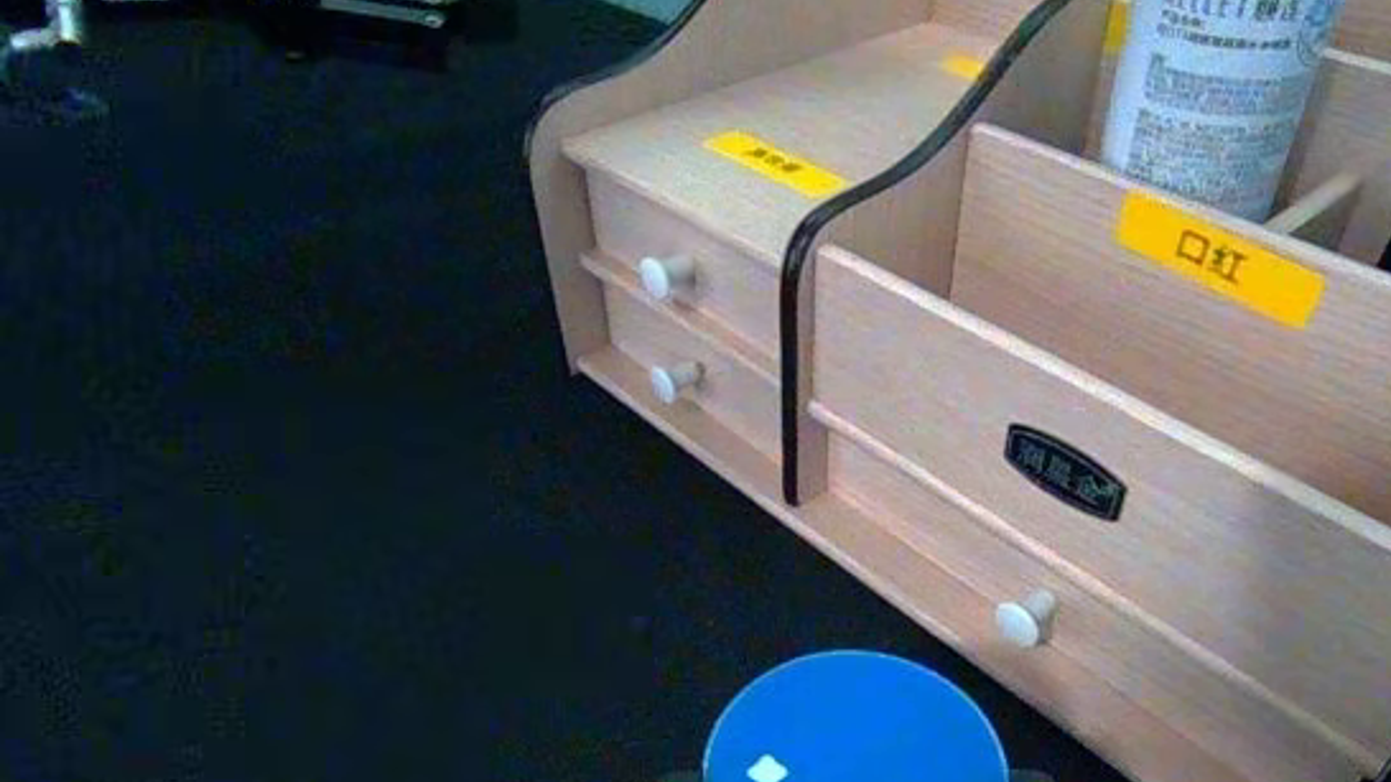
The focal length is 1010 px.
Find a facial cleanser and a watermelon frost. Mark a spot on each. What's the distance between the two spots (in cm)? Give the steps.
Facial cleanser: at (1226, 59), depth ≈ 21.6 cm
Watermelon frost: at (854, 780), depth ≈ 15.3 cm
Difference across the image ≈ 16.2 cm
Depth difference = 21.6 - 15.3 = 6.3 cm
Straight-line distance = sqrt(difference across the image^2 + depth difference^2) = sqrt(16.2^2 + 6.3^2) = 17.4 cm
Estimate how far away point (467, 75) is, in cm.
57.2
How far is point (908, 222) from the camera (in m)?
0.264
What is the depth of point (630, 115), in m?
0.317
